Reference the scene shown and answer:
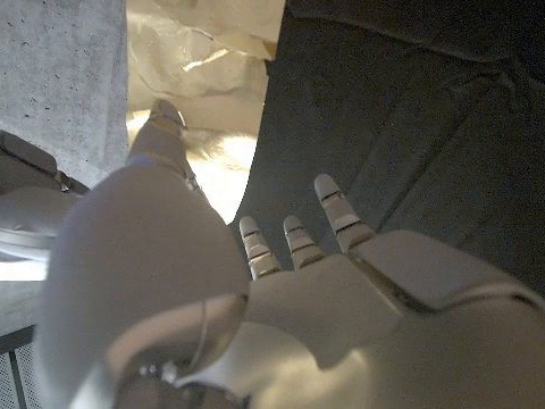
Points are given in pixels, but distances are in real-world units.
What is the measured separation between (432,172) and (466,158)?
0.153 feet

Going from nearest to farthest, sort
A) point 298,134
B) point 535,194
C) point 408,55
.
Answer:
point 535,194
point 408,55
point 298,134

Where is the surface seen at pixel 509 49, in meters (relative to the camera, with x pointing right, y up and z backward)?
(0.341, 0.208, -0.433)

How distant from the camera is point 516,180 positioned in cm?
43.5

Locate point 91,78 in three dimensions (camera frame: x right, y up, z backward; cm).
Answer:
(-56.9, 36.2, -72.6)

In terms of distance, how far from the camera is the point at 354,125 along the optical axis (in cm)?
54.9

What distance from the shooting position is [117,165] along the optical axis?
0.94 m

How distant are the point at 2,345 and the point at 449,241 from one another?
1.63 meters

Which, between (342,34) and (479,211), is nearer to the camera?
(479,211)

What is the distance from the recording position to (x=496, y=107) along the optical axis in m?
0.44

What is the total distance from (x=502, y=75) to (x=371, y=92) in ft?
0.58

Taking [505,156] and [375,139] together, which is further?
[375,139]

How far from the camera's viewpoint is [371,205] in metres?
0.54

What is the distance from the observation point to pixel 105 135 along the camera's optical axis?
847 mm

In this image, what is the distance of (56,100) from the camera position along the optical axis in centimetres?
68.4

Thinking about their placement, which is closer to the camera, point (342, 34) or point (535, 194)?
point (535, 194)

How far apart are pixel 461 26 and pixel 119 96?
2.965 ft

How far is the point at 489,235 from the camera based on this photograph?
453 mm

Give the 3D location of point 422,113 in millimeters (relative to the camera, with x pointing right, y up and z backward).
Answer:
(255, 146, -488)

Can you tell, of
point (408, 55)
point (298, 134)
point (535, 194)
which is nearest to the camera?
point (535, 194)

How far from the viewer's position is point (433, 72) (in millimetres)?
479

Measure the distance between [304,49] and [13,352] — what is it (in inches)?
61.37

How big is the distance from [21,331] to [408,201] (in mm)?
1599
